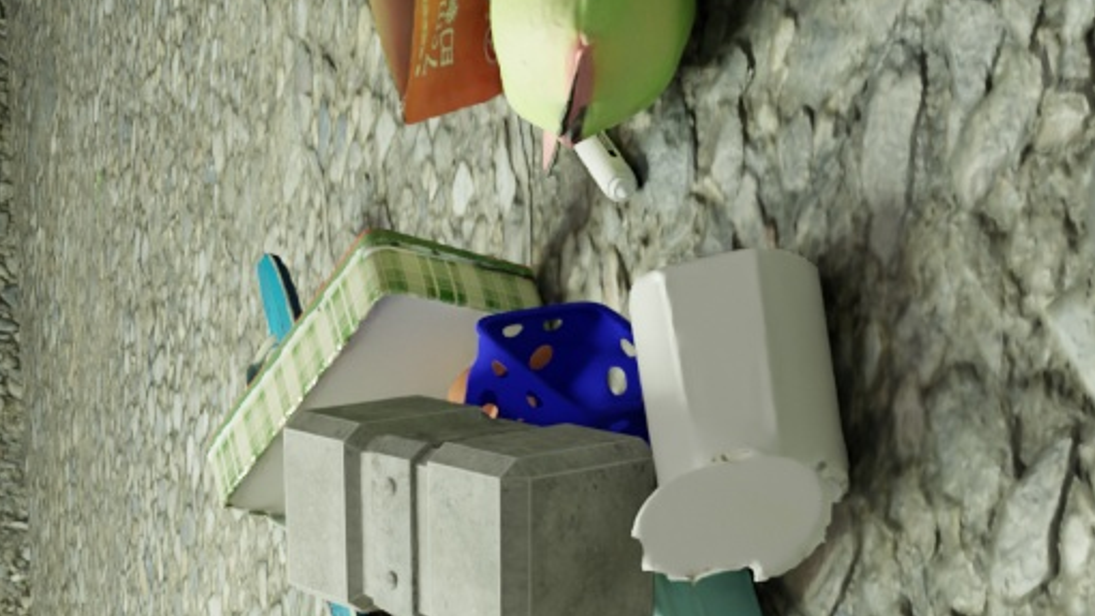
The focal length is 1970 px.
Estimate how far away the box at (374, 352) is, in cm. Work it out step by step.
Edges: (225, 505), (478, 253)
Physical span ≈ 20.0 cm
Span in pixels = √((478 - 225)² + (505 - 253)²) = 357 px
Depth = focal length × physical span / span in pixels = 1970 × 20.0 / 357 = 110.4 cm
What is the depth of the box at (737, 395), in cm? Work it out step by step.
Edges: (750, 248), (757, 581)
Physical span ≈ 12.6 cm
Span in pixels = √((757 - 750)² + (581 - 248)²) = 333 px
Depth = focal length × physical span / span in pixels = 1970 × 12.6 / 333 = 74.5 cm
